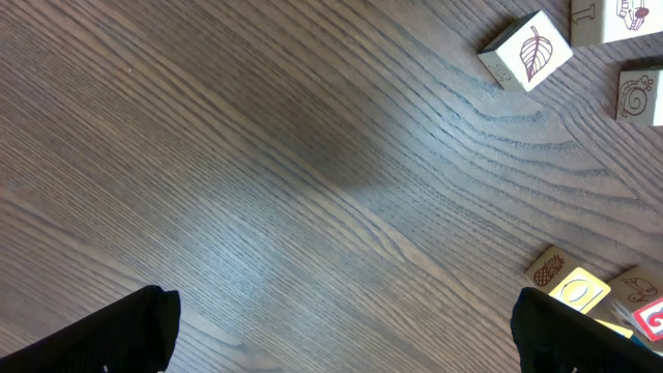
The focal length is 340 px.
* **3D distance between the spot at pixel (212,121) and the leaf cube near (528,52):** 19.5 centimetres
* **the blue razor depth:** can't see any blue razor
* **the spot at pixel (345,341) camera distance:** 27.8 centimetres
